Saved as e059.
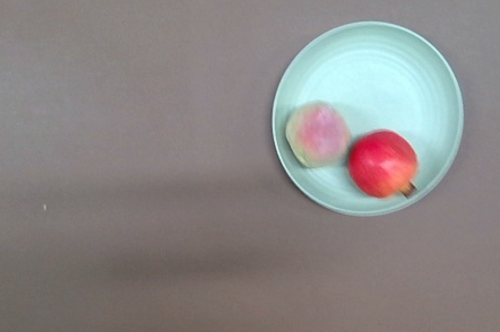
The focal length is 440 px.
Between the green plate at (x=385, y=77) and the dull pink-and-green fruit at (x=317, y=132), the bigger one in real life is the green plate.
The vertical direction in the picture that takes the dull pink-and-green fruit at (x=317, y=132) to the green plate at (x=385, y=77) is up.
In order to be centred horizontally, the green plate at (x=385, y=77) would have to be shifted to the left.
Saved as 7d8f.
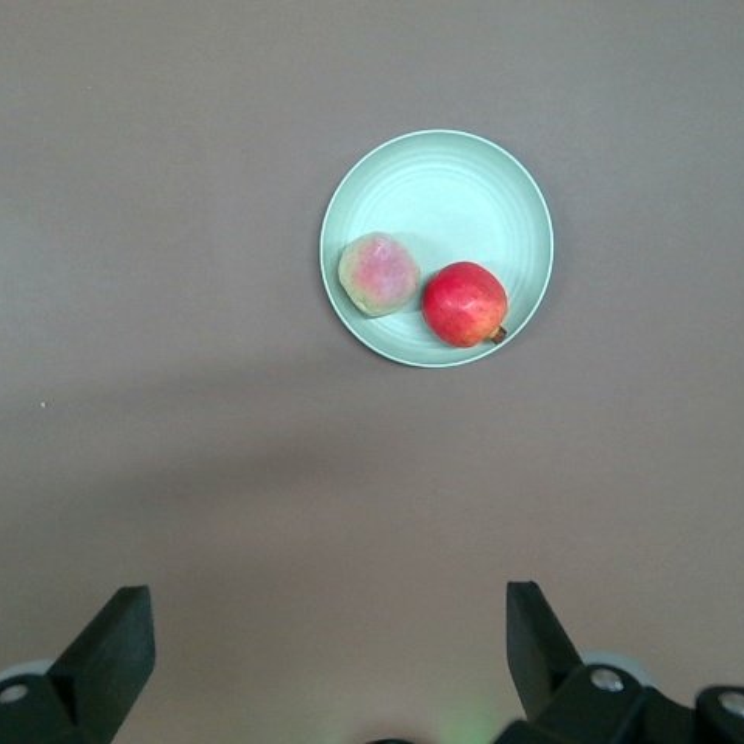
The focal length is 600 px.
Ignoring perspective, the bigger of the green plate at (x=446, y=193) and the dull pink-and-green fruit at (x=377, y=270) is the green plate.
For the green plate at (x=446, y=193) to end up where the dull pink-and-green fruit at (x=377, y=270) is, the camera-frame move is 6.9 cm left, 8.5 cm down and 5.1 cm back.
